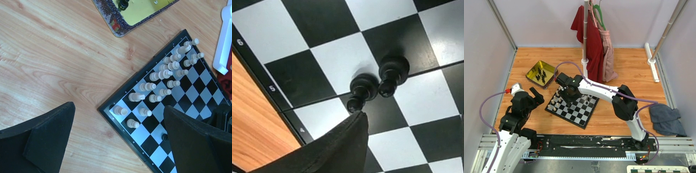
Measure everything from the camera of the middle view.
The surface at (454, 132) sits 19.0 centimetres from the camera.
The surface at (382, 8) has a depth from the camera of 16.2 centimetres.
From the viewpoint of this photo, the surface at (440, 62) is 16.8 centimetres away.
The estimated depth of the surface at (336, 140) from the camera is 10.8 centimetres.
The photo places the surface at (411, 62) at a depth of 17.4 centimetres.
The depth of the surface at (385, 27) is 16.7 centimetres.
